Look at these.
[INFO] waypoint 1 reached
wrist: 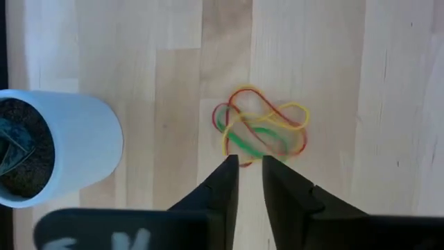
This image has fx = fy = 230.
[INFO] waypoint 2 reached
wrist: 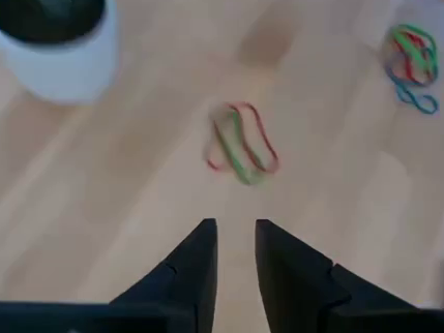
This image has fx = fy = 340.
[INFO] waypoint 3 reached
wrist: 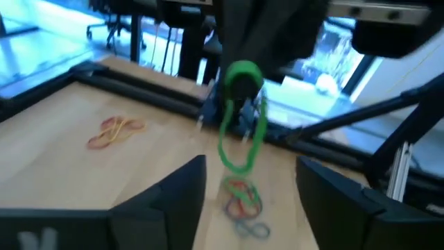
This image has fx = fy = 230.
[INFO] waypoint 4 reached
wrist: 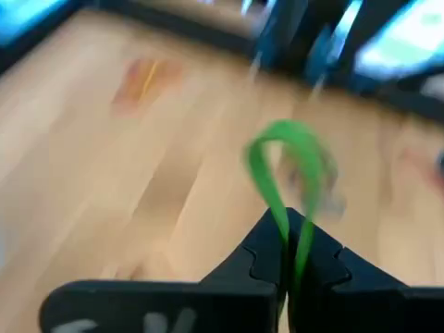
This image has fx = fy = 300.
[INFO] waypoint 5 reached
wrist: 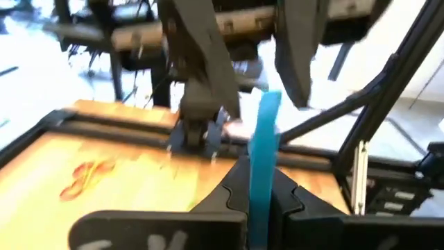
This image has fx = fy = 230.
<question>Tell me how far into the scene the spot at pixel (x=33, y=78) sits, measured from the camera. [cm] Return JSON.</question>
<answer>{"result_cm": 242.5}</answer>
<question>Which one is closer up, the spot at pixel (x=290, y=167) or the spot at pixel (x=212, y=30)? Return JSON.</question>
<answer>{"result": "spot at pixel (x=212, y=30)"}</answer>
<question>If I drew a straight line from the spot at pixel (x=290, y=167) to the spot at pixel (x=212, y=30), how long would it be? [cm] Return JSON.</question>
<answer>{"result_cm": 48.6}</answer>
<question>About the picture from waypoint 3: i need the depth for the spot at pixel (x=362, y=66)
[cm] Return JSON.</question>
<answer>{"result_cm": 292.5}</answer>
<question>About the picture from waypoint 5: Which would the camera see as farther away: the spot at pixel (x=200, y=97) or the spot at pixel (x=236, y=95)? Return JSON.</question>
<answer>{"result": "spot at pixel (x=200, y=97)"}</answer>
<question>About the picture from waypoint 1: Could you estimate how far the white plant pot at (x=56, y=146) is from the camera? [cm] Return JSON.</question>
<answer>{"result_cm": 17.0}</answer>
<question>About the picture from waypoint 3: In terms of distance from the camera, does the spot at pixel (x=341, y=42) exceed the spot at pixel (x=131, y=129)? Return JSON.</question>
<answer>{"result": true}</answer>
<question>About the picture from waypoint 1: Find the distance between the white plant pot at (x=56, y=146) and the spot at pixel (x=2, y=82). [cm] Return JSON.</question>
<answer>{"result_cm": 17.7}</answer>
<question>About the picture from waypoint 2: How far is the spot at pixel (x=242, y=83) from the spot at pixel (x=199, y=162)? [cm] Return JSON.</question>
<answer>{"result_cm": 10.0}</answer>
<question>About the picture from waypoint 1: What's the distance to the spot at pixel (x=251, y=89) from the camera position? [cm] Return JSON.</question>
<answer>{"result_cm": 20.6}</answer>
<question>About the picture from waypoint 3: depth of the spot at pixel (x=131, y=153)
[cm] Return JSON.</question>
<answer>{"result_cm": 39.6}</answer>
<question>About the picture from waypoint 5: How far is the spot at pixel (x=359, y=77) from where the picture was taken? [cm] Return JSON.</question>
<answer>{"result_cm": 300.9}</answer>
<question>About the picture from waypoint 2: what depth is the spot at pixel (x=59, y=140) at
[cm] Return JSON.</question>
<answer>{"result_cm": 28.5}</answer>
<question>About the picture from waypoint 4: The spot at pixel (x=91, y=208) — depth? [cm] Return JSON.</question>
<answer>{"result_cm": 32.8}</answer>
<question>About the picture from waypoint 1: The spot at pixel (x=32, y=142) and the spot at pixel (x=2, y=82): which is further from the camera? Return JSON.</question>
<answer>{"result": "spot at pixel (x=2, y=82)"}</answer>
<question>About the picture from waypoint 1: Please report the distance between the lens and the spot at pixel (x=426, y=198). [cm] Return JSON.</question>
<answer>{"result_cm": 18.0}</answer>
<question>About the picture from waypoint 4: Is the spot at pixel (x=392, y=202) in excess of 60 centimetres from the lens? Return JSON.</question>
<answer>{"result": false}</answer>
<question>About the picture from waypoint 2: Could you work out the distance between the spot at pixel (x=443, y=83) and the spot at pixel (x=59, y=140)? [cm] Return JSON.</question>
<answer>{"result_cm": 44.3}</answer>
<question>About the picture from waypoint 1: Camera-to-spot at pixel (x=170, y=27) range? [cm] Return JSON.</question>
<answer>{"result_cm": 22.0}</answer>
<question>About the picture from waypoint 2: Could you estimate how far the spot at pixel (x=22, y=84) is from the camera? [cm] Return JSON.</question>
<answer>{"result_cm": 28.2}</answer>
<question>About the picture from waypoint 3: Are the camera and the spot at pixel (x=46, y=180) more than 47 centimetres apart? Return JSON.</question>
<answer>{"result": false}</answer>
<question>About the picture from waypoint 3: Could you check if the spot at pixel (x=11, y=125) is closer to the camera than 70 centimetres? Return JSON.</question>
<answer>{"result": true}</answer>
